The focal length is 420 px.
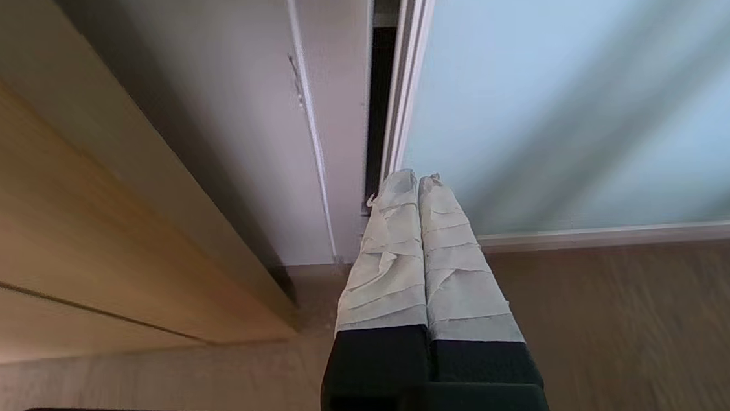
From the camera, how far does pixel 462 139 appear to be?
19.18 inches

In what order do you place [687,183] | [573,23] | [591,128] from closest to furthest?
[573,23]
[591,128]
[687,183]

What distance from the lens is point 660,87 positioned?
0.420m

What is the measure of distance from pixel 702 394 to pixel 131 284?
3.301ft

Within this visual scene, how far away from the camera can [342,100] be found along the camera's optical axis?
0.383 m

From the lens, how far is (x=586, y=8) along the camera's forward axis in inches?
12.49

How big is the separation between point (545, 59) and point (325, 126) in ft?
0.692

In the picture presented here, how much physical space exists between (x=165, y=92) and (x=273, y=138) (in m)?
0.101

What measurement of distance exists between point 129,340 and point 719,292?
45.08 inches

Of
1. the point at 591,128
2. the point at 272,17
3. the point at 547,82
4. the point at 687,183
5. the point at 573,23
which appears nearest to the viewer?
the point at 272,17

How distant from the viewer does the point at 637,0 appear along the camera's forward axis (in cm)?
31.3

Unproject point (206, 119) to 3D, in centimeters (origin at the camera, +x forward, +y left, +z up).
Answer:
(36.9, 13.8, 7.5)

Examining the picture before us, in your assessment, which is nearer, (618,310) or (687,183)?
(687,183)

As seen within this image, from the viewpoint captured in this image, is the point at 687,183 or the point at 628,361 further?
the point at 628,361

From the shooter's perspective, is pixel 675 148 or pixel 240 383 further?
pixel 240 383

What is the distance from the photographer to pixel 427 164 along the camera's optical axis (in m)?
0.539

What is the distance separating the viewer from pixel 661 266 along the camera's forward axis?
0.904 meters

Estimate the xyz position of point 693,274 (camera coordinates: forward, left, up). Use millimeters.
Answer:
(900, -715, -150)

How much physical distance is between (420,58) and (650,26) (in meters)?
0.191

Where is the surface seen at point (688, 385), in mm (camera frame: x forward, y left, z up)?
(809, -632, -352)

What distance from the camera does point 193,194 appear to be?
12.77 inches

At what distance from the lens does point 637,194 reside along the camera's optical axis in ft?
2.249

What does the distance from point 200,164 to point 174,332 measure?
32.1 cm
